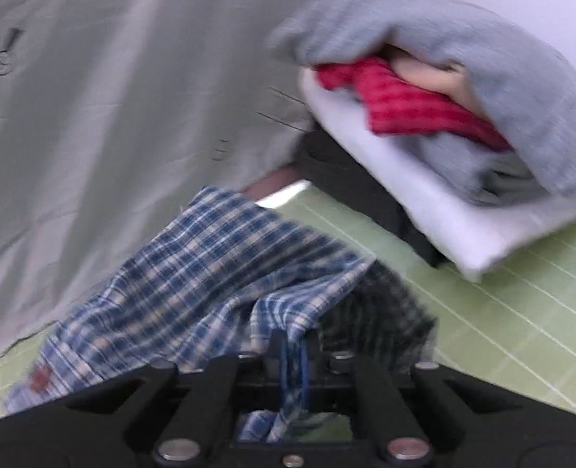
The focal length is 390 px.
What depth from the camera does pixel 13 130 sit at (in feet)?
1.15

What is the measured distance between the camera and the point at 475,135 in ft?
0.91

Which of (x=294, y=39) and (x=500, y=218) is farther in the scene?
(x=294, y=39)

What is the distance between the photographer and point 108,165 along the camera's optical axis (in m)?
0.42

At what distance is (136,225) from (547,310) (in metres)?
0.46

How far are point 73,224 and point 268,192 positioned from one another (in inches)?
10.24

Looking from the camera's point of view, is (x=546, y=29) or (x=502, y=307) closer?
(x=502, y=307)

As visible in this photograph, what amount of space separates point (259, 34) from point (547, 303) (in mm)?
424

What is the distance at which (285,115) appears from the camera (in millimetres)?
508

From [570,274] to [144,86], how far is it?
484 mm

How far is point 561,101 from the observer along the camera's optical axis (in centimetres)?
22.0

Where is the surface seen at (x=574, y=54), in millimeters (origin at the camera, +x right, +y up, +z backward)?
(328, 211, -329)

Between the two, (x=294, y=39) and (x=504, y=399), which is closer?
(x=504, y=399)

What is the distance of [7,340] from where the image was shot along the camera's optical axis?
415 mm

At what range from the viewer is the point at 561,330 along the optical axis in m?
0.26

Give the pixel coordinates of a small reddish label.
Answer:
(38,381)

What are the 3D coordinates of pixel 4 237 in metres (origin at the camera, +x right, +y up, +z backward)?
(-0.352, -0.002, -0.396)

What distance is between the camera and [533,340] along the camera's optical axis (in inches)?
10.32
